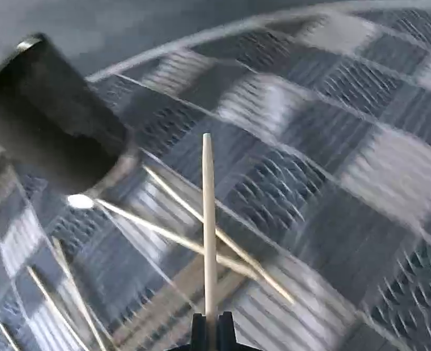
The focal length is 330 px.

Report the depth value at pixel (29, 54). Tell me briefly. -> It's about 0.24m away.
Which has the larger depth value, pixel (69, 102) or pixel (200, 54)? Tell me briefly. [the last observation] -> Pixel (200, 54) sits farther back.
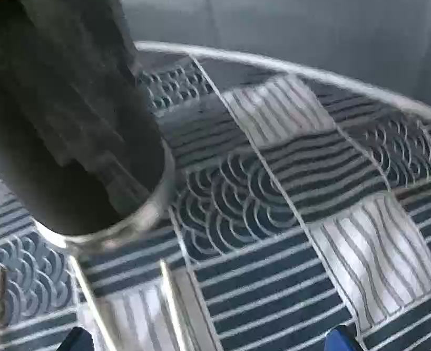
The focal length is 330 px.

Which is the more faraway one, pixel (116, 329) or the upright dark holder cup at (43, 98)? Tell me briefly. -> Probably pixel (116, 329).
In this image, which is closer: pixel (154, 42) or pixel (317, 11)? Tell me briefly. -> Pixel (317, 11) is nearer.
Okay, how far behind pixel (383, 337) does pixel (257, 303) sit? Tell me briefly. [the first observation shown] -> 0.04m farther.
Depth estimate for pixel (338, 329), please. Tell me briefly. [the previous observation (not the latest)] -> 0.19m from the camera.
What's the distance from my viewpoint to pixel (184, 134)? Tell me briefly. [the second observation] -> I'd estimate 0.26m.
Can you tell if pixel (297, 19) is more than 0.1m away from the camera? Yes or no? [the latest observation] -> Yes
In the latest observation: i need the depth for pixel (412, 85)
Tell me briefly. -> Looks like 0.24m.
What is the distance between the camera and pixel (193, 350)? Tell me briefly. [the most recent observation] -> 0.15m from the camera.
